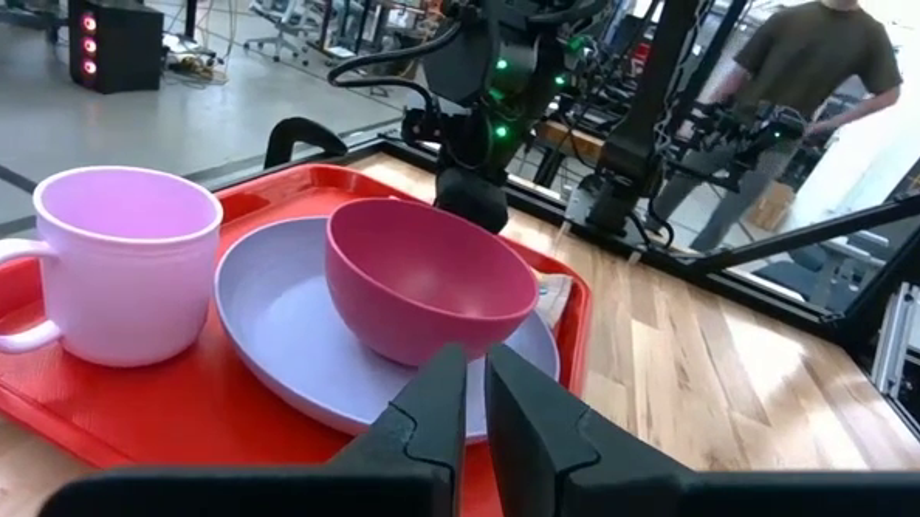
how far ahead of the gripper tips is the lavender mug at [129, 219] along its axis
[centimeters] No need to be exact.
Still 20 centimeters.

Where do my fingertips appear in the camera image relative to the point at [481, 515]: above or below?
In the camera image, the fingertips are above the point at [481, 515].

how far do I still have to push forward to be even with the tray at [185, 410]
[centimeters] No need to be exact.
About 14 centimeters.

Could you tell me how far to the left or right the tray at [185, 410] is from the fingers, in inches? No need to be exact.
About 6 inches left.

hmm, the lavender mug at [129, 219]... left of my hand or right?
Left.

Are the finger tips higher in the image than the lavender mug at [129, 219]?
No.

